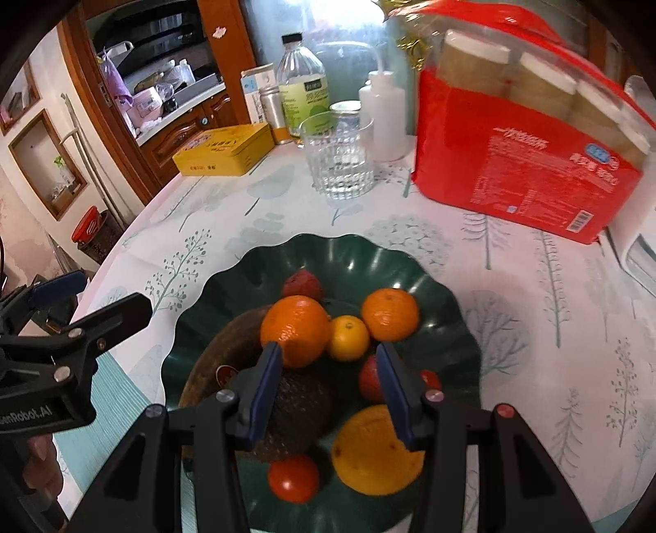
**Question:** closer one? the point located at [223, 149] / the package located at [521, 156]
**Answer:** The package.

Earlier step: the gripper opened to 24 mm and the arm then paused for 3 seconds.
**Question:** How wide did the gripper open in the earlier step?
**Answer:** The gripper opened to 24 mm.

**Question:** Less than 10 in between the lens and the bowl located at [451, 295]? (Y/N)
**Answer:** Y.

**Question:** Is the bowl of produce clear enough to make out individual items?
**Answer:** Yes, the bowl is well lit and sharp enough to tell the individual items apart.

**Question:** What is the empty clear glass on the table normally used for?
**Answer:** Holding drinks

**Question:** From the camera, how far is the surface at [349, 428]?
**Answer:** Approximately 4.7 in.

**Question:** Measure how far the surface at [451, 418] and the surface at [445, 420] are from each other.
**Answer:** Approximately 0.1 in.

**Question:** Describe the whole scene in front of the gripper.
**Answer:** A dark green bowl with a scalloped rim, holding assorted fruit and vegetables, sits on a table covered with a pale plant-patterned cloth. Behind it are a clear glass, some bottles, a yellow box and a large red package. A doorway in the background opens onto a room with wooden cabinets and a countertop.

